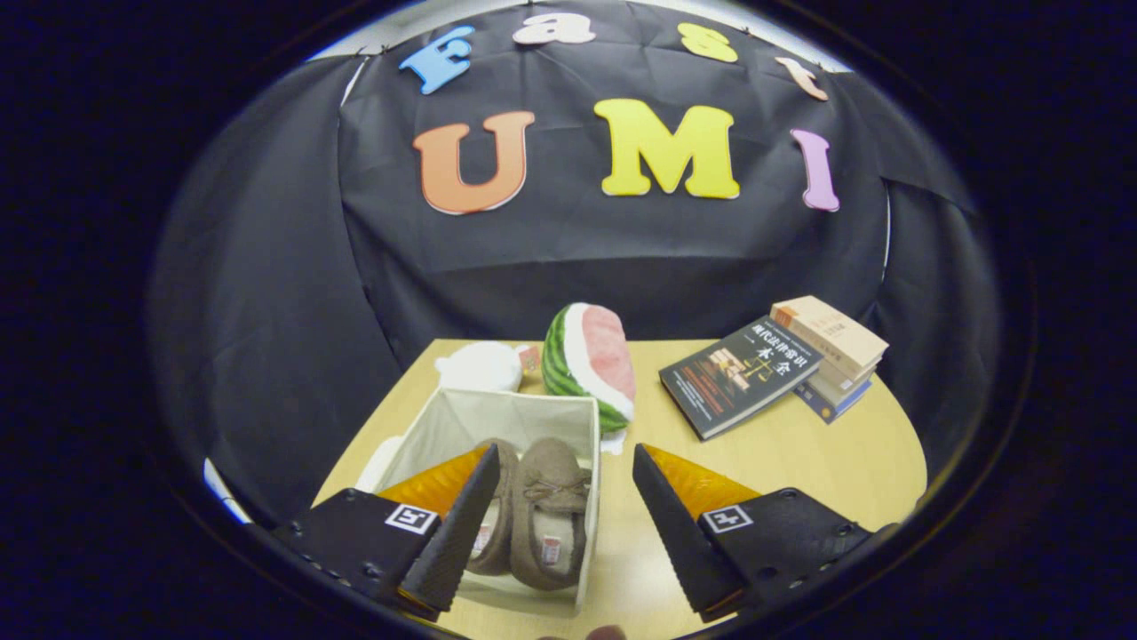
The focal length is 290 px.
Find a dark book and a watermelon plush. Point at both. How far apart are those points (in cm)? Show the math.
Dark book: pixel (748, 370), depth ≈ 41.4 cm
Watermelon plush: pixel (586, 358), depth ≈ 40.6 cm
Gap in the image plane ≈ 27.7 cm
Depth gap = 41.4 − 40.6 = 0.8 cm
Distance = √(gap in the image plane² + depth gap²) = √(27.7² + 0.8²) = 27.7 cm
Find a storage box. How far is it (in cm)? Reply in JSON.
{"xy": [464, 416], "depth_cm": 31.4}
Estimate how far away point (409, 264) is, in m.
0.701
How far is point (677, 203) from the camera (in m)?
0.610
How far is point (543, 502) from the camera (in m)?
0.258
